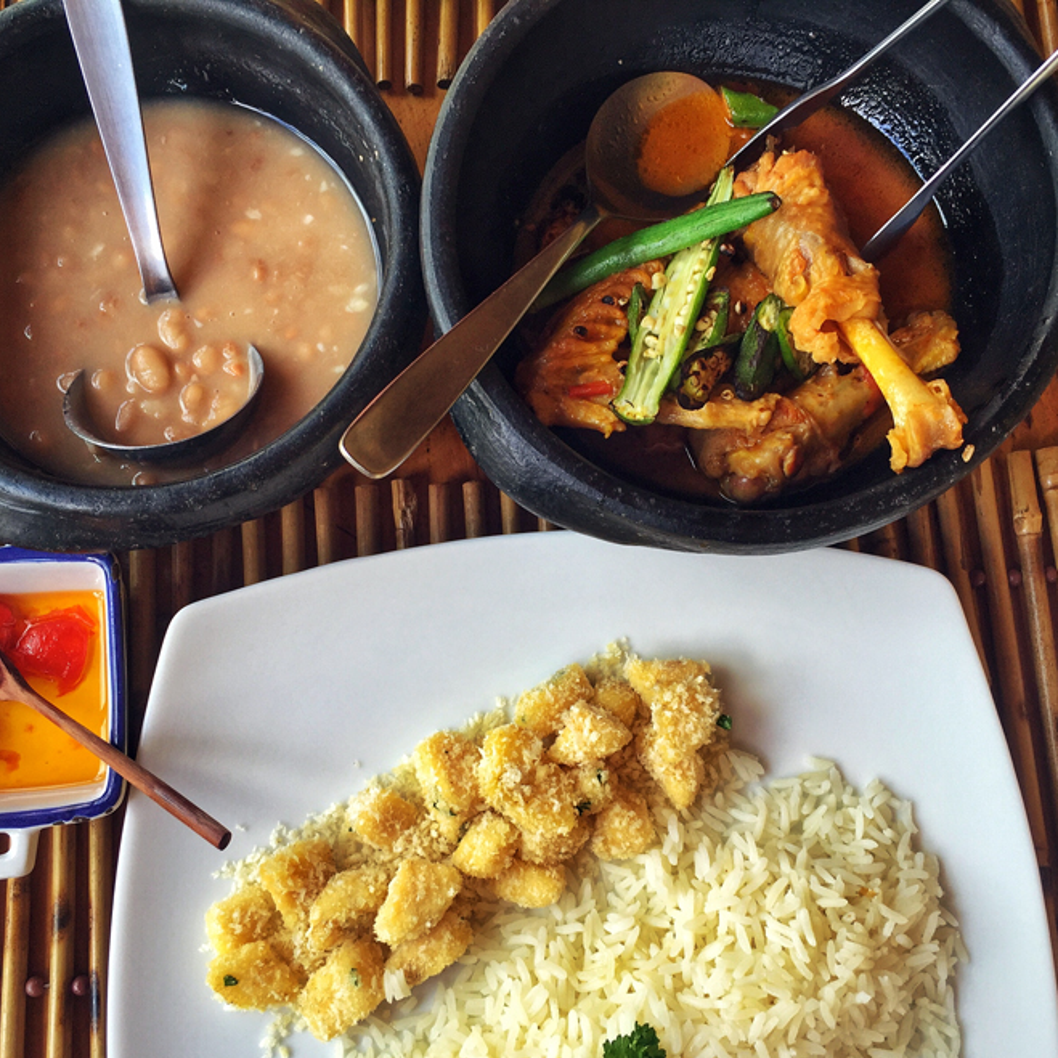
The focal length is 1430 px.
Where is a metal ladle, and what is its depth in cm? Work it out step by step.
Pixel: (520, 291)
Opposite edges: (360, 471), (694, 76)
Apparent size = √((694 - 360)² + (471 - 76)²) = 517 px
Actual size ≈ 15.7 cm
Depth = focal length × actual size / apparent size = 1430 × 15.7 / 517 = 43.4 cm
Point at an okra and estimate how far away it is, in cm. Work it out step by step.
Pixel: (670, 321)
Opposite edges: (628, 421), (731, 170)
Apparent size = √((731 - 628)² + (421 - 170)²) = 271 px
Actual size ≈ 8.7 cm
Depth = focal length × actual size / apparent size = 1430 × 8.7 / 271 = 45.9 cm
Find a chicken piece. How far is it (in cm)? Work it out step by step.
Pixel: (842, 302)
Opposite edges: (758, 161), (931, 453)
Apparent size = √((931 - 758)² + (453 - 161)²) = 339 px
Actual size ≈ 10.4 cm
Depth = focal length × actual size / apparent size = 1430 × 10.4 / 339 = 43.9 cm
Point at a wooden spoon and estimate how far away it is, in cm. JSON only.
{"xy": [16, 687], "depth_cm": 51.5}
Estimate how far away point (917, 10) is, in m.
0.461
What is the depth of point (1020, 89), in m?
0.431
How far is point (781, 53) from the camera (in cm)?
48.6
